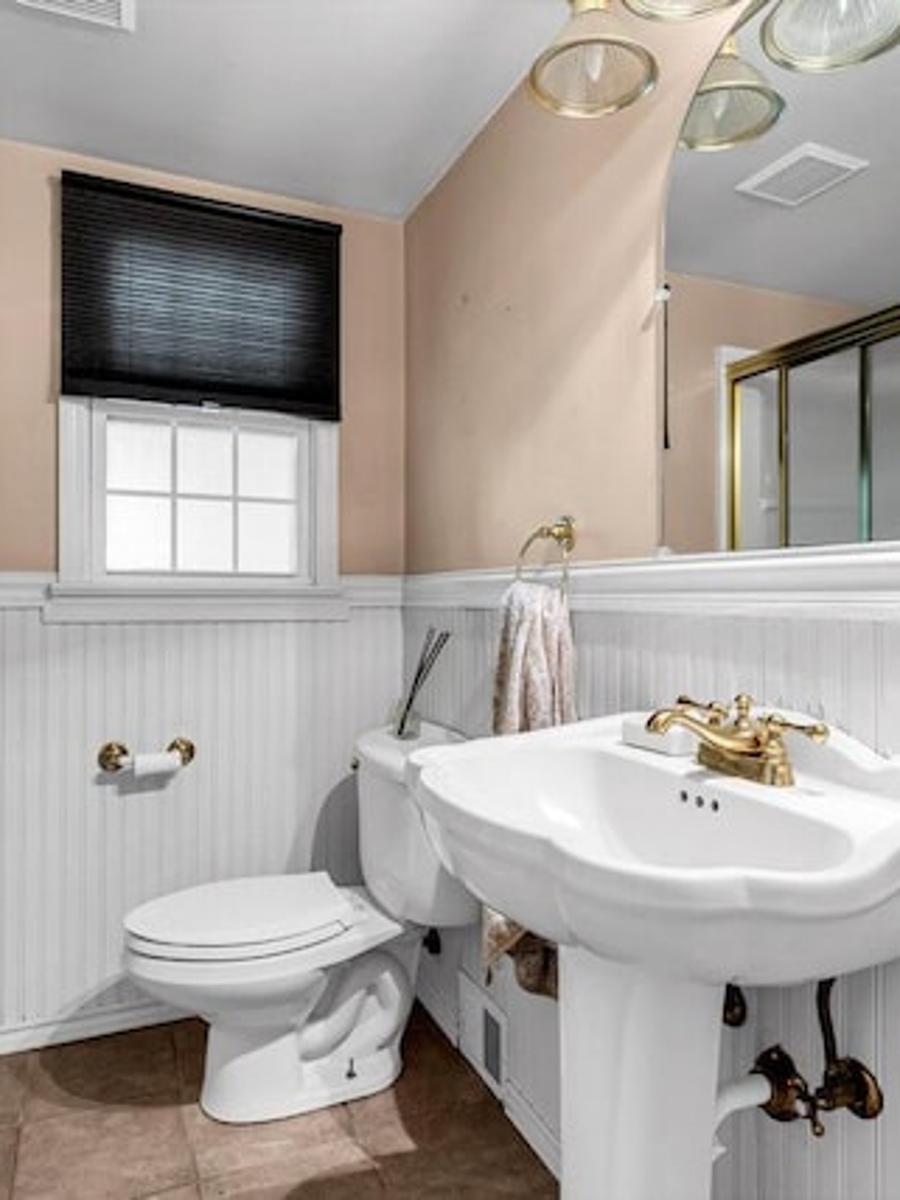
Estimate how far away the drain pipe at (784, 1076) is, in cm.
105.5
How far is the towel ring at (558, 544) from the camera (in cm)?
166.7
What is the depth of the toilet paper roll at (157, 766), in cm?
214.4
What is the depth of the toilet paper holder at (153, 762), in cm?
211.9
